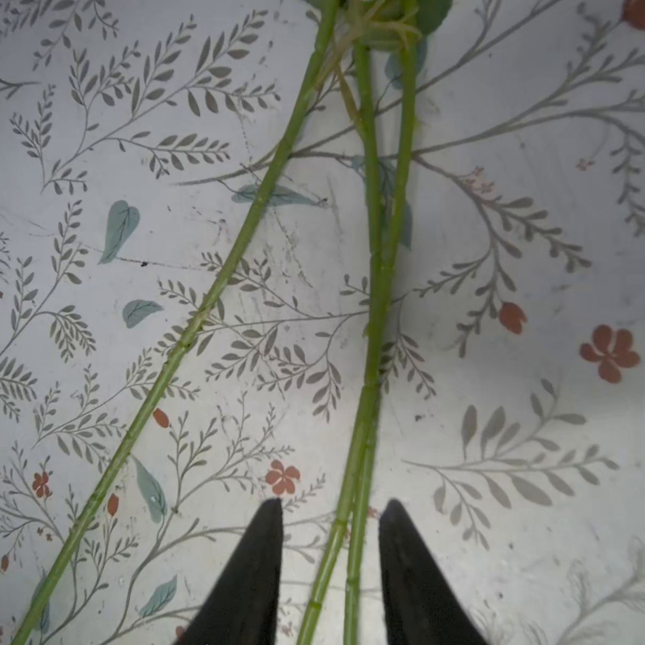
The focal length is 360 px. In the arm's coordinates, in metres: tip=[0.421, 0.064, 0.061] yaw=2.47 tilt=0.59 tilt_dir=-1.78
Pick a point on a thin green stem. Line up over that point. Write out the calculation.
Thin green stem: pixel (324, 36)
Going straight down, the gripper lands at: (363, 461)
Offset right in the picture ~ -0.013 m
Offset up in the picture ~ 0.158 m
Picture right, in the arm's axes = (cos(yaw), sin(yaw)) = (cos(2.47), sin(2.47)) = (-0.783, 0.622)
Picture up, in the arm's axes = (-sin(yaw), cos(yaw)) = (-0.622, -0.783)
Move = offset right * picture right + offset up * picture up = -0.013 * (-0.783, 0.622) + 0.158 * (-0.622, -0.783) = (-0.088, -0.132) m
Goal = tip + move = (0.421, 0.064) + (-0.088, -0.132) = (0.333, -0.068) m
Distance to move = sqrt((-0.088)**2 + (-0.132)**2) = 0.159 m
Already lined up (within 0.02 m)? 0.159 >= 0.02, so no
